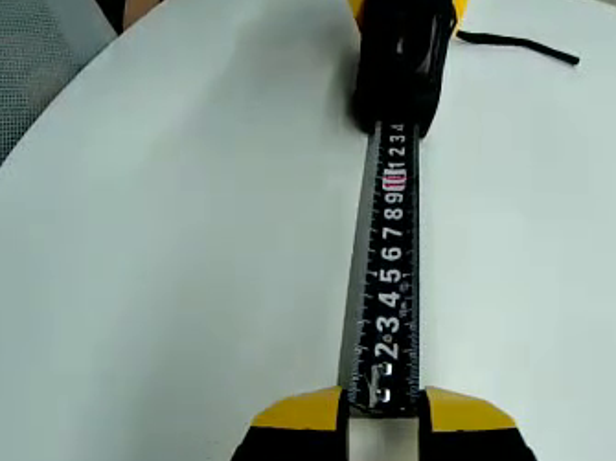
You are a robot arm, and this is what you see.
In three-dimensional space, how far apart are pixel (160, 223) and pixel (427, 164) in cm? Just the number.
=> 13.7
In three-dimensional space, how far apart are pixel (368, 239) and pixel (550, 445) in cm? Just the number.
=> 11.0
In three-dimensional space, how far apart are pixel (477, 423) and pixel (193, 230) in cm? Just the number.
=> 14.2
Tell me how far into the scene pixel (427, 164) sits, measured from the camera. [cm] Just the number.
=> 19.1
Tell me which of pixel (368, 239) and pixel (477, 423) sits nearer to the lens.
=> pixel (477, 423)
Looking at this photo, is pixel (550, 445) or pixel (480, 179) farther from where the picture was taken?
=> pixel (480, 179)
